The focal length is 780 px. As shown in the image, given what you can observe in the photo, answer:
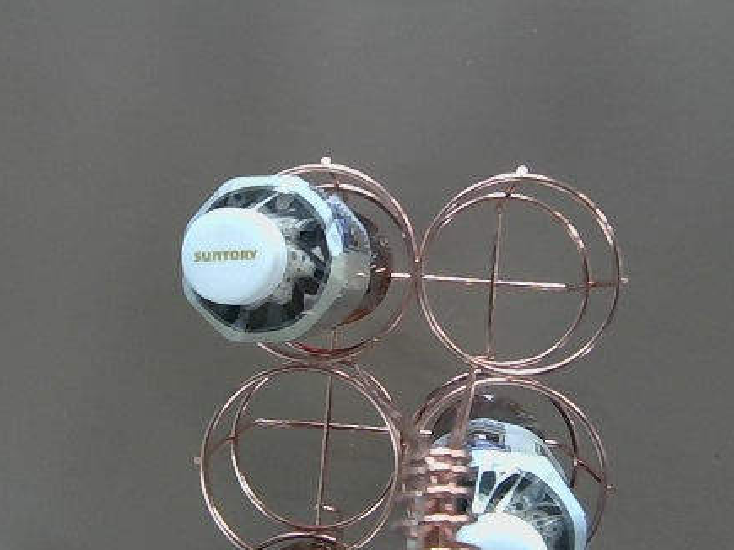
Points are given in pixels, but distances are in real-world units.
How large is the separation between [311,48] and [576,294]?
24.1 cm

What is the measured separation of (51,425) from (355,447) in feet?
0.653

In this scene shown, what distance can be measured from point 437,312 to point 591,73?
19.1 cm

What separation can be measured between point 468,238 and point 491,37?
0.449ft

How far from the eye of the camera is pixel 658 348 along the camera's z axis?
51.7 cm

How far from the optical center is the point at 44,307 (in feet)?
1.697

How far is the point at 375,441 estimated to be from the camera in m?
0.514

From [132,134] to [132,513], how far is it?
25.0cm

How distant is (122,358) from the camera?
51.6 centimetres

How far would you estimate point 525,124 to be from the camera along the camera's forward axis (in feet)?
1.717

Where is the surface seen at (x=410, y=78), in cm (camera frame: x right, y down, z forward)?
(2.9, -13.2, 52.5)

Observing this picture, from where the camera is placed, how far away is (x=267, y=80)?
0.525m

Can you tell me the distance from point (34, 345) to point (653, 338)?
0.407 meters

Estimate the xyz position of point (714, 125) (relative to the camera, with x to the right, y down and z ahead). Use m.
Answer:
(0.232, -0.100, 0.523)

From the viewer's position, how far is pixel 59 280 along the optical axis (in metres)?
0.518

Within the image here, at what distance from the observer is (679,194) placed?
52.1 cm

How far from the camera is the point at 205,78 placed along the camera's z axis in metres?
0.524

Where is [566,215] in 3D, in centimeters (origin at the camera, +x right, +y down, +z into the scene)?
(13.2, -4.0, 52.1)
